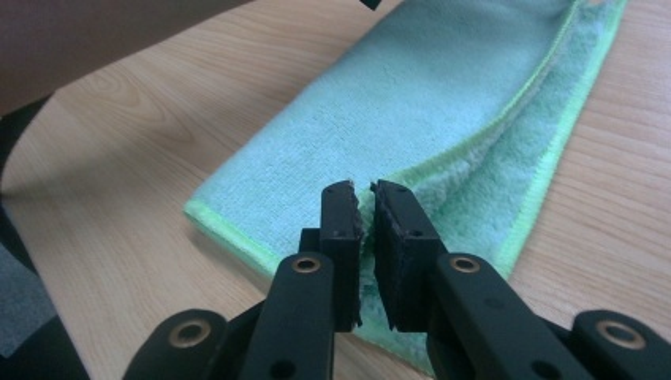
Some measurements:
Tell which is farther away: the surface at (184, 43) or the surface at (537, 81).
the surface at (184, 43)

Checking: how far is the surface at (641, 243) from the surface at (97, 146)?
~0.291 m

i need the depth for the surface at (227, 288)
~0.140 m

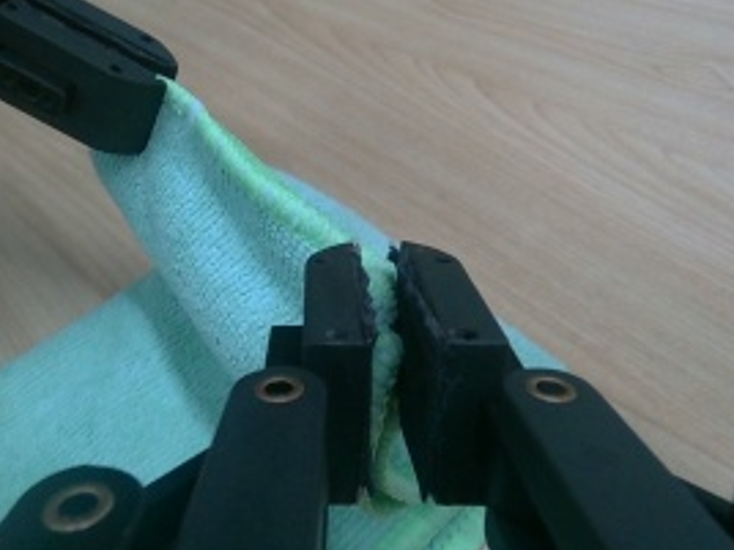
Tell which is farther away: the surface at (705, 179) or the surface at (330, 80).
the surface at (330, 80)

Checking: how far is the surface at (154, 507) from the surface at (330, 80)?
~0.248 m

i need the depth for the surface at (393, 362)
~0.093 m

